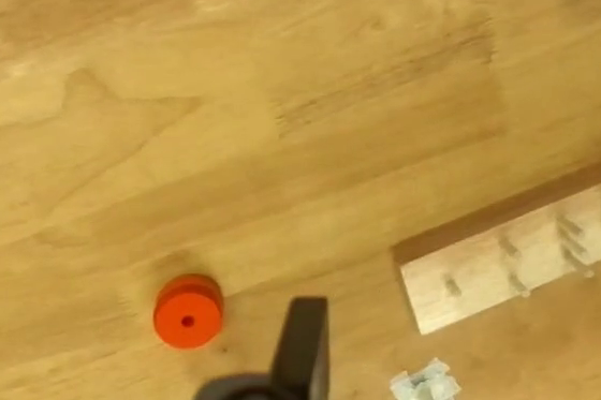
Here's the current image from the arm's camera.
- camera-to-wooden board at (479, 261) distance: 49 cm.
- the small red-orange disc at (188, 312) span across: 4 cm.
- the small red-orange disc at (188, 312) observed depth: 43 cm.
